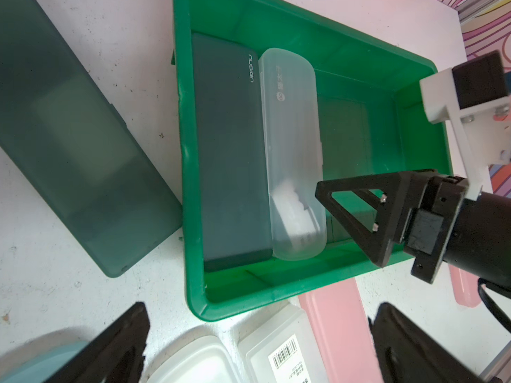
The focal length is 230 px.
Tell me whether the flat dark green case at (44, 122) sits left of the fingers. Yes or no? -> yes
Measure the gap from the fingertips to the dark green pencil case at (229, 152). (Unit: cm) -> The fingertips are 14.1 centimeters from the dark green pencil case at (229, 152).
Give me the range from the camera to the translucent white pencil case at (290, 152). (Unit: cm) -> The depth is 24.9 centimeters.
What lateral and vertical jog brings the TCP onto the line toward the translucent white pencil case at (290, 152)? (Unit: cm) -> The offset is 3.2 centimeters right and 0.3 centimeters up.
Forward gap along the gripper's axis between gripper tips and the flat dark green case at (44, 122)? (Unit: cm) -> Around 9.6 centimeters to go.
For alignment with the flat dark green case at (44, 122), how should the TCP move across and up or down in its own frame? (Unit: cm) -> The alignment correction needed for the flat dark green case at (44, 122) in the tool frame is 14.6 centimeters left and 5.1 centimeters up.
